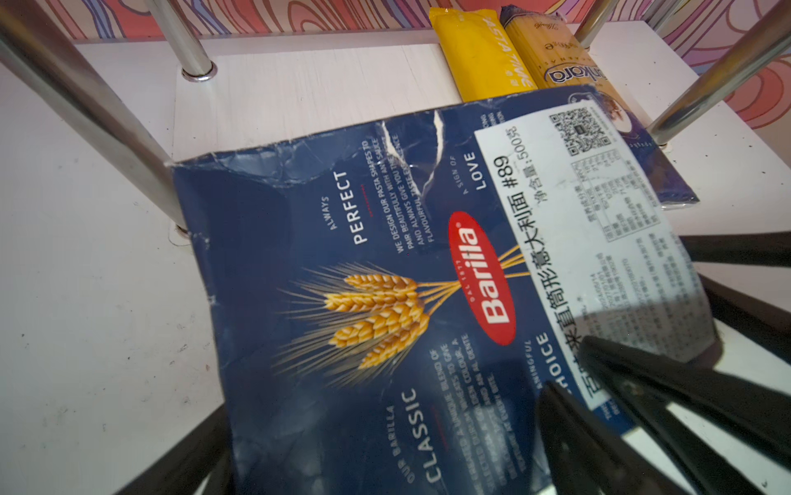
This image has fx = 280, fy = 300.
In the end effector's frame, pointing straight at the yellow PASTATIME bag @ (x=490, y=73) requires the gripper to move up.
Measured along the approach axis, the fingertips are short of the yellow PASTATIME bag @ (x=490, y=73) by 25.6cm.
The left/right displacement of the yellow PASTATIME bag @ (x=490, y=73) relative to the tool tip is 9.3cm to the right.
